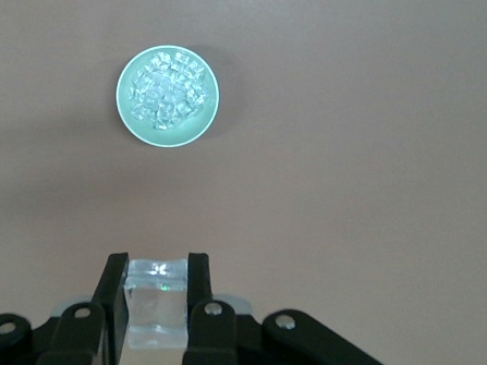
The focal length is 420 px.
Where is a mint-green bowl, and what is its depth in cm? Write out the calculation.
Pixel: (194, 126)
Endpoints: (117, 96), (218, 96)
Size in the image = 218 - 117 = 101 px
True size: about 13.5 cm
Depth = focal length * true size / size in the image = 420 * 13.5 / 101 = 56.1 cm
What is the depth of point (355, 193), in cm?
63.0
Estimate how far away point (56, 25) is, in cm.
58.6
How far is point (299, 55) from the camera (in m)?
0.593
